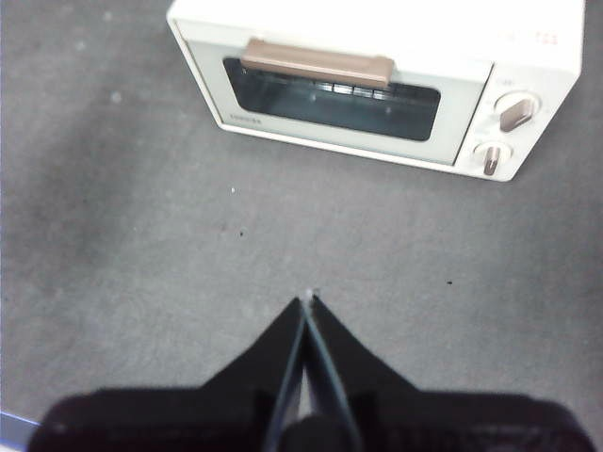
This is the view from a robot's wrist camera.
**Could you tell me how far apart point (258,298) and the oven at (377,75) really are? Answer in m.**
0.27 m

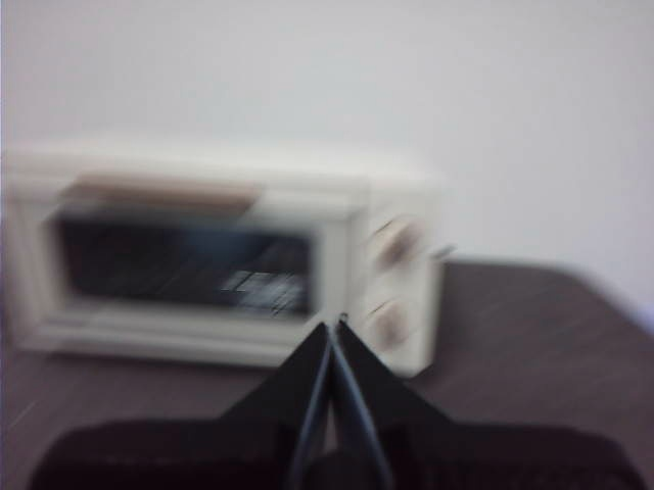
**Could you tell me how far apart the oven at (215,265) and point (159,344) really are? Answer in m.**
0.10 m

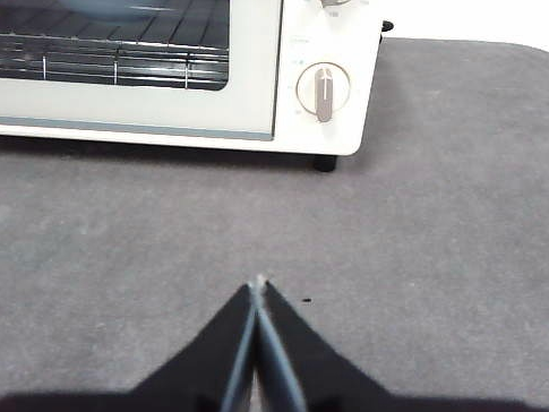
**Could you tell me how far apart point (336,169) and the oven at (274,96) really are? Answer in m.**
0.09 m

